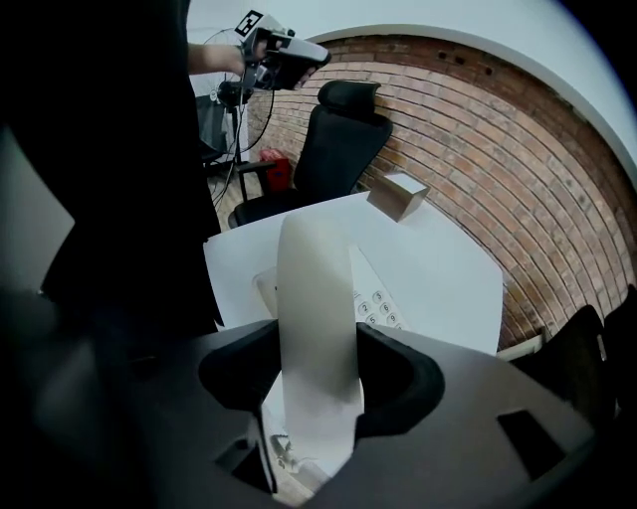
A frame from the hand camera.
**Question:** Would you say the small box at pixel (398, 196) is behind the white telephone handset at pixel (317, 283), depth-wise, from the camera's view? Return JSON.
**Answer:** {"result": true}

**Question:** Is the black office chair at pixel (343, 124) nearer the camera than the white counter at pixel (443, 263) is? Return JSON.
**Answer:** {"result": false}

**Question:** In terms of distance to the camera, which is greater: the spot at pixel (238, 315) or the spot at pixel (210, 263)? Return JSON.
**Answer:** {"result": "spot at pixel (210, 263)"}

